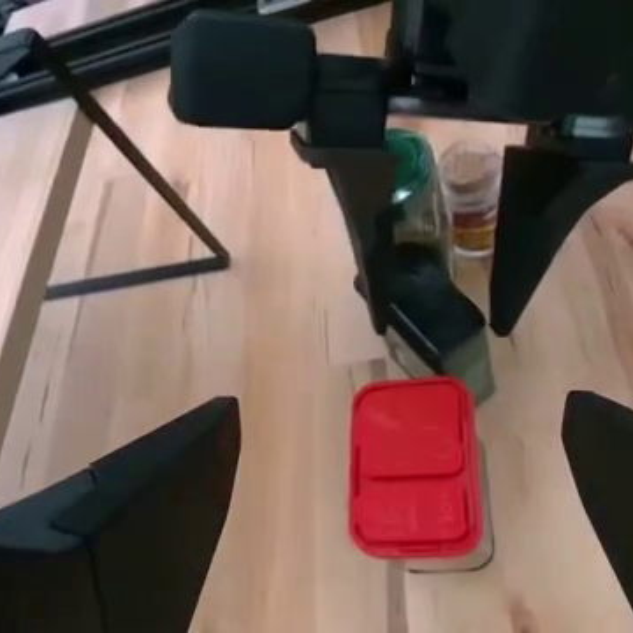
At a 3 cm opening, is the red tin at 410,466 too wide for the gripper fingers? Yep.
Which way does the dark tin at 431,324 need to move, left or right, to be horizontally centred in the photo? Left.
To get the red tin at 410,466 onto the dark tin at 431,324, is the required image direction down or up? Up.
